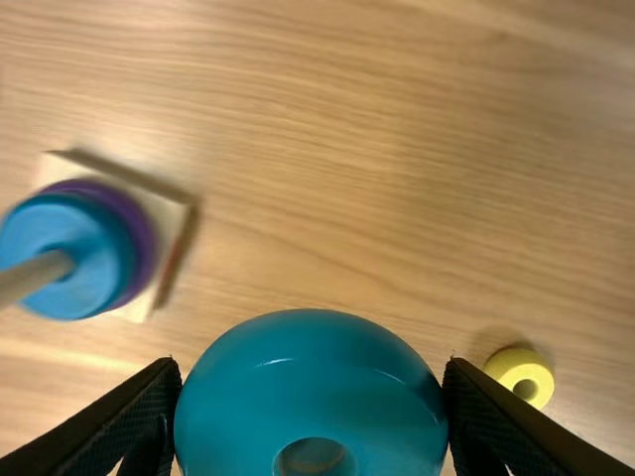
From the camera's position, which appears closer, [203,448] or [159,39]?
[203,448]

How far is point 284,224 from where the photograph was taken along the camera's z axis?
25.0 cm

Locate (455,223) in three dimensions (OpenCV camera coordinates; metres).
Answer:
(0.096, -0.011, 0.254)

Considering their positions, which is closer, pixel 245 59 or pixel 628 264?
pixel 245 59

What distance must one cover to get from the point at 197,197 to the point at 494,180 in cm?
19.0

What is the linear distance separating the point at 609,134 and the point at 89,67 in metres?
0.321

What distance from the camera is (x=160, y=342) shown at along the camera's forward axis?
270 millimetres

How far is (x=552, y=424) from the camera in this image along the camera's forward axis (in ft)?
0.200

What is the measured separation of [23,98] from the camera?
0.225 meters

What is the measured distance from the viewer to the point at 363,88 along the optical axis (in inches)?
9.05

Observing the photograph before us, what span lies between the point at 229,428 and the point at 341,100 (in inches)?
7.86

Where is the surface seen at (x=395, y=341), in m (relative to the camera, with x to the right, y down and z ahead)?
(0.018, 0.022, 0.083)

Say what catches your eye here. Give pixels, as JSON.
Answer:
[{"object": "light blue ring", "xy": [299, 402]}]

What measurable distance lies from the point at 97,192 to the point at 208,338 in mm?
123

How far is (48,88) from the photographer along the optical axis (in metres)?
0.224

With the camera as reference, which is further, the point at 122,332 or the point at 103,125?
the point at 122,332

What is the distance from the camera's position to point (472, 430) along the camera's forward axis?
78 millimetres

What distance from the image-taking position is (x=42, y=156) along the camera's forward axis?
0.216 m
